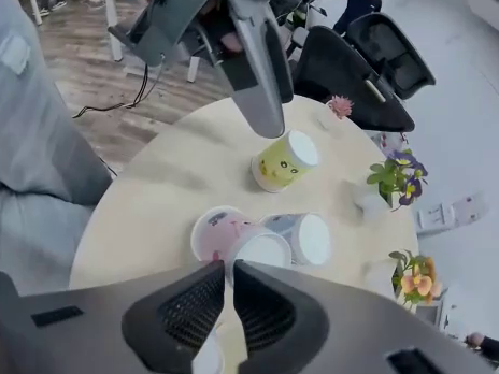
object width the cup at (293, 156) (centimeters) = 5
the cup at (293, 156) depth value (centimeters) = 18
the cup at (293, 156) longest visible dimension (centimeters) = 9
